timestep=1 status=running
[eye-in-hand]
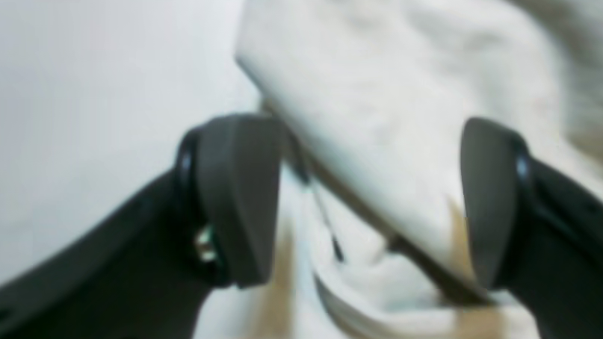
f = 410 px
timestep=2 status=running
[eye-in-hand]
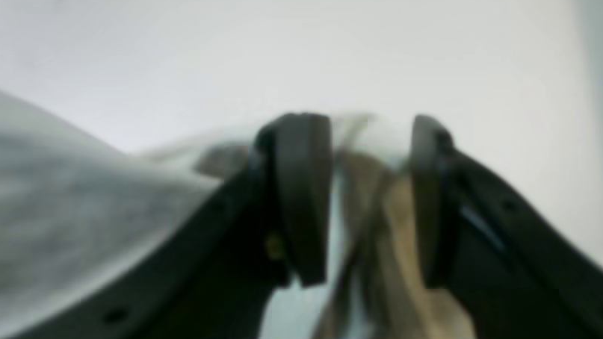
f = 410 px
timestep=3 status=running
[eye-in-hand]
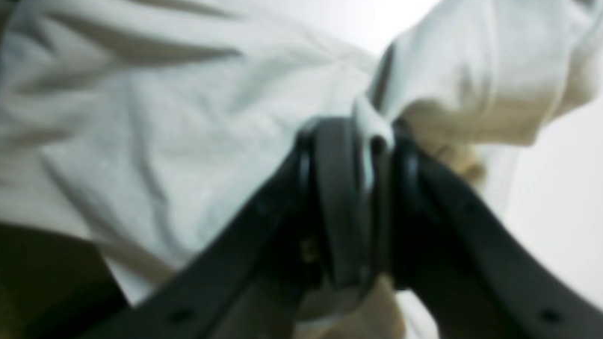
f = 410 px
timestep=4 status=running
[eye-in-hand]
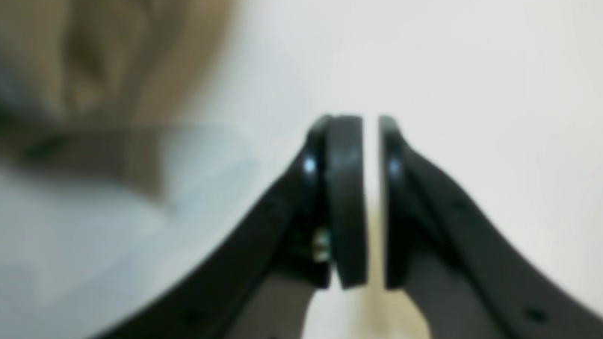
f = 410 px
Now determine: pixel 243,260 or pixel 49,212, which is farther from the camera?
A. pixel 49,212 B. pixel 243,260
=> A
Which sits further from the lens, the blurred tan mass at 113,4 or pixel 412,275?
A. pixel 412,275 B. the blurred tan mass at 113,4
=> B
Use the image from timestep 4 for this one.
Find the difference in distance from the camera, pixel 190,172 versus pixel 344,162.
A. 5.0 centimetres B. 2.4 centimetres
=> A
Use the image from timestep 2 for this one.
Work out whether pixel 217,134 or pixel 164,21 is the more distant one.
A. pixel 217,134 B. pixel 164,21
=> B
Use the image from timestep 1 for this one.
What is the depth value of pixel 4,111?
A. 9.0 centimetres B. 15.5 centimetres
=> B
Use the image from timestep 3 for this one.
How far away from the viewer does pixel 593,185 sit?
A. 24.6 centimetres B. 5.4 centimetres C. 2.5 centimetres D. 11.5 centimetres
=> A
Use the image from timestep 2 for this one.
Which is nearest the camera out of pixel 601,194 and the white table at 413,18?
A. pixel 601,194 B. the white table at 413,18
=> A
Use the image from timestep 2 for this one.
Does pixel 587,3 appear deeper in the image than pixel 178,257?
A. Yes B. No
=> A
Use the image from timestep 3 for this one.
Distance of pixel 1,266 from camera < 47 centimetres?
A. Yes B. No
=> B
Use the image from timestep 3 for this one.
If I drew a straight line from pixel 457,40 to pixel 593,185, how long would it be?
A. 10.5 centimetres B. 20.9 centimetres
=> B
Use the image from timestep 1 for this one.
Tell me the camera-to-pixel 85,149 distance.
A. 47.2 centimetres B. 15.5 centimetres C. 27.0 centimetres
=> B
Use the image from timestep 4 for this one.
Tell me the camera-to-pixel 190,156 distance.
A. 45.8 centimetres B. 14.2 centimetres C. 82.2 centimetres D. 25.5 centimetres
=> B
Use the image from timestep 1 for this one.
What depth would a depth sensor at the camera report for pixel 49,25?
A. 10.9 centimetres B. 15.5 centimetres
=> B
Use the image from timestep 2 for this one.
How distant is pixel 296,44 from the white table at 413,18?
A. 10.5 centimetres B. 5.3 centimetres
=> B
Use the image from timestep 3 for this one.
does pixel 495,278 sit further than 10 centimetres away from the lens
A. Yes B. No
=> B
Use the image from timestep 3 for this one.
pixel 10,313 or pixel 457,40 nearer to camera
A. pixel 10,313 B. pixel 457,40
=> B
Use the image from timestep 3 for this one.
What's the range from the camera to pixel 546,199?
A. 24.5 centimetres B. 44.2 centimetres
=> A
